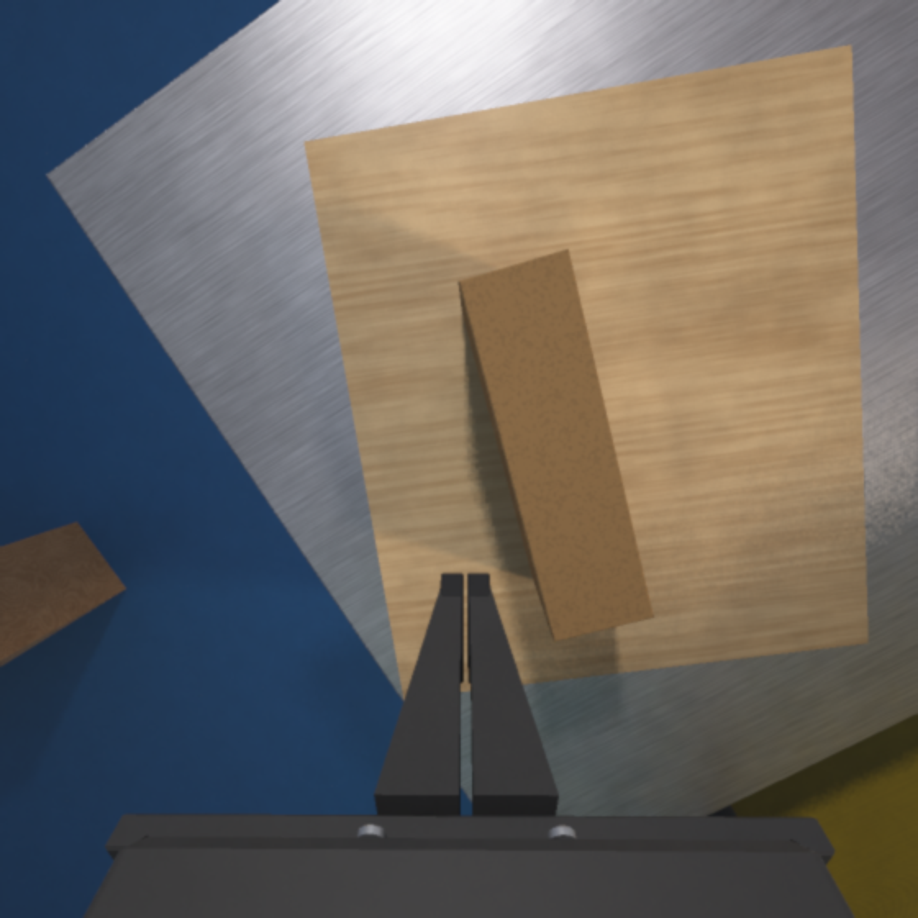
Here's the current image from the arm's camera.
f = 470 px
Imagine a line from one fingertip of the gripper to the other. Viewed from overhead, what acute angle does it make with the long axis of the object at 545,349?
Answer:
75 degrees
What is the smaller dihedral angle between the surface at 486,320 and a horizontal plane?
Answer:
0 degrees
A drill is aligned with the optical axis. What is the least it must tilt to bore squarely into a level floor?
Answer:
8 degrees
